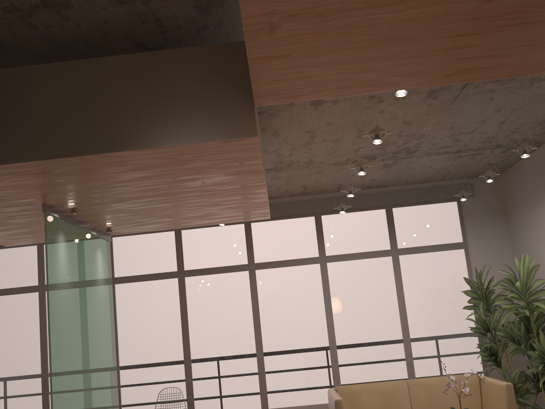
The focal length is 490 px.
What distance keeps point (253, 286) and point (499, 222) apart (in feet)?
11.8

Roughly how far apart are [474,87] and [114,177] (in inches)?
120

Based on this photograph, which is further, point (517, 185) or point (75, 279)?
point (517, 185)

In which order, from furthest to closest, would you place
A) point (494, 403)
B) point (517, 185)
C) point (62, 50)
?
point (517, 185)
point (494, 403)
point (62, 50)

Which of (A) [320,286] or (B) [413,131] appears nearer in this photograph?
(B) [413,131]

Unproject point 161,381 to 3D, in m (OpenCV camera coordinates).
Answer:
(-1.56, 2.47, 6.66)

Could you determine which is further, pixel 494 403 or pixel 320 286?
pixel 320 286

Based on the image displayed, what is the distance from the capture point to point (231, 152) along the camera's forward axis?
297cm

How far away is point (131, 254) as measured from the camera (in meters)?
7.10

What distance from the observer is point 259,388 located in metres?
6.60

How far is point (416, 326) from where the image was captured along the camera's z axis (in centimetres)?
674

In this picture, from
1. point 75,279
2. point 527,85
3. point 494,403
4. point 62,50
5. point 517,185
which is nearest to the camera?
point 62,50

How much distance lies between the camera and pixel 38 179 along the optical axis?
10.0 feet

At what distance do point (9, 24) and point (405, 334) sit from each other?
5793 mm

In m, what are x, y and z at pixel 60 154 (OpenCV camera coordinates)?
(-1.18, -0.27, 2.78)

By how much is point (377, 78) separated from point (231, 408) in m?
5.32

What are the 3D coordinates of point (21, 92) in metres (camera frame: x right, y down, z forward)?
(-1.43, -0.63, 2.87)

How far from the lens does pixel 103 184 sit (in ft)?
10.8

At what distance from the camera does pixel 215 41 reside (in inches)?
128

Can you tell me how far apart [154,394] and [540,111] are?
5766 mm

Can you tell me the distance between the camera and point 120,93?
2853 millimetres

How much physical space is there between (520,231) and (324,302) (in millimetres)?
2800

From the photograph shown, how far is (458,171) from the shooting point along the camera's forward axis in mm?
6815
